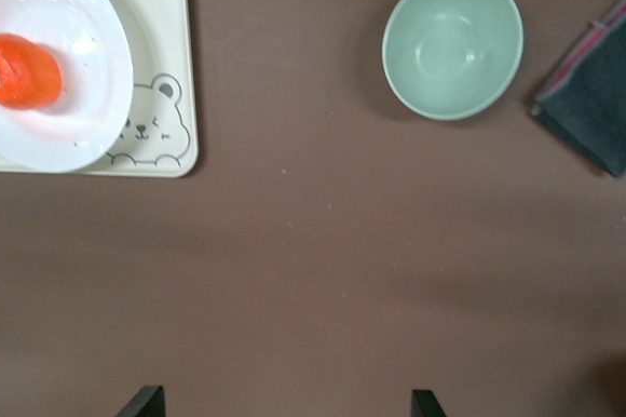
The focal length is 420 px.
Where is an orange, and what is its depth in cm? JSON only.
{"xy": [15, 69], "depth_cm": 41.8}
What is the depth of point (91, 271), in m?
0.55
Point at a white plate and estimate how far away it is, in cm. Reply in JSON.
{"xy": [60, 137], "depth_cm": 50.0}
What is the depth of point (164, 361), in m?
0.58
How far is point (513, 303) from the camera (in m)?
0.49
